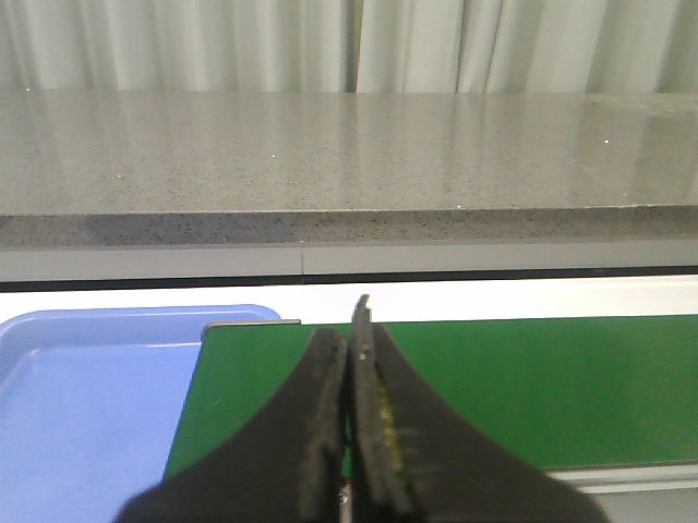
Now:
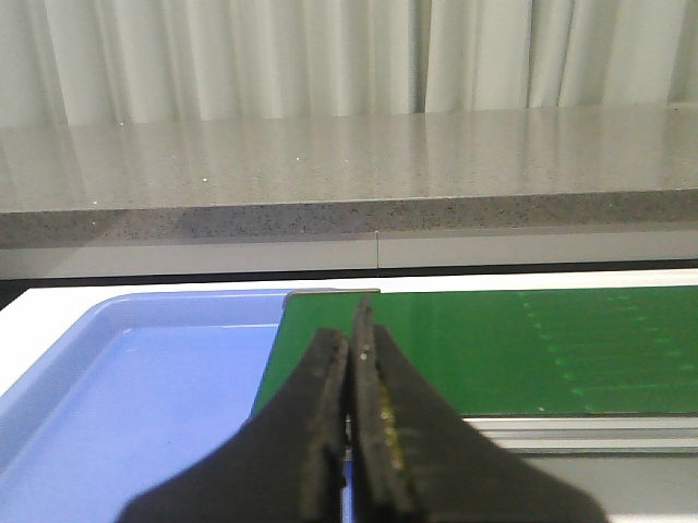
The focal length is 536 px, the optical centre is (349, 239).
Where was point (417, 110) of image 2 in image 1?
[348, 88]
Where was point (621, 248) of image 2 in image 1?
[531, 260]
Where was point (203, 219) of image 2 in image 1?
[117, 226]
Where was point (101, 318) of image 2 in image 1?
[6, 341]
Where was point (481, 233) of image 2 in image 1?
[404, 244]
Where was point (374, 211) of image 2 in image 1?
[299, 222]
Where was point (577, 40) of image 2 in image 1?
[506, 28]
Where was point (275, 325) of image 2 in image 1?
[195, 347]
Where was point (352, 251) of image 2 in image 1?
[277, 259]
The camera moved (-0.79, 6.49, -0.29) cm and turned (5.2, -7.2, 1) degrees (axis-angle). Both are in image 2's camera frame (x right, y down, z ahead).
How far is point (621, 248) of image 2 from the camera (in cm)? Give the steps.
Match in image 1: (531, 260)
Lens distortion: small
With the camera's turn undone = (531, 260) rotated by (-5.2, 7.2, -1) degrees = (613, 308)
Disparity in y = 308 − 248 = 60 px
Pixels from centre = 308 − 239 = 69 px
Depth = (focal length × move down − pixels from centre × move ahead) / disparity = (536 × 6.49 − 69 × (-0.29)) / 60 = (3478.64 − (-20.01)) / 60 = 3498.65 / 60 = 58.3 cm
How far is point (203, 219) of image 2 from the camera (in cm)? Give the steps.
Match in image 1: (117, 226)
Lens distortion: small
With the camera's turn undone = (117, 226) rotated by (-5.2, 7.2, -1) degrees = (193, 278)
Disparity in y = 278 − 219 = 59 px
Pixels from centre = 278 − 239 = 39 px
Depth = (focal length × move down − pixels from centre × move ahead) / disparity = (536 × 6.49 − 39 × (-0.29)) / 59 = (3478.64 − (-11.31)) / 59 = 3489.95 / 59 = 59.2 cm
